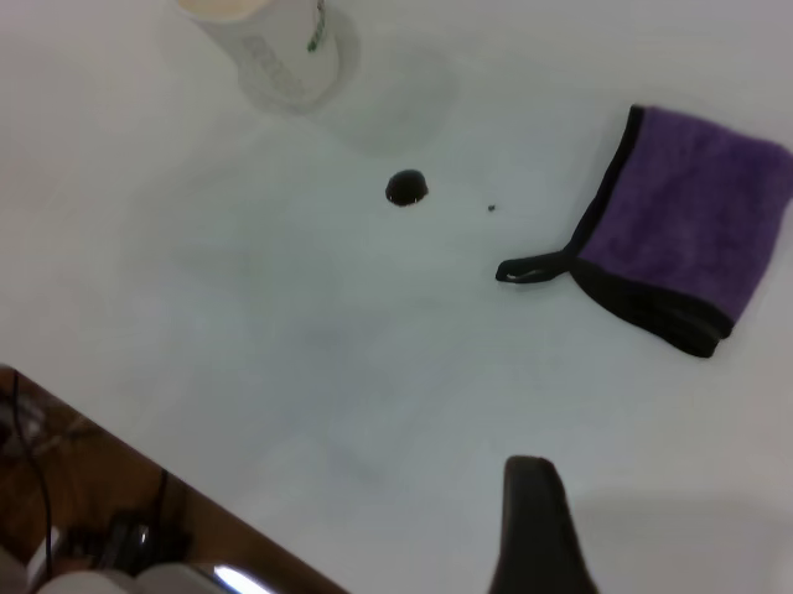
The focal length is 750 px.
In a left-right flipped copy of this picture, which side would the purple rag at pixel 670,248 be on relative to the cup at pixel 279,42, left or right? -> Left.
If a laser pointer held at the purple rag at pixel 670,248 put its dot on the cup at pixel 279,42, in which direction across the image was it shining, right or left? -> Left.
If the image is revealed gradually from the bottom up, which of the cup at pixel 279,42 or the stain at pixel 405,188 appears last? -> The cup.
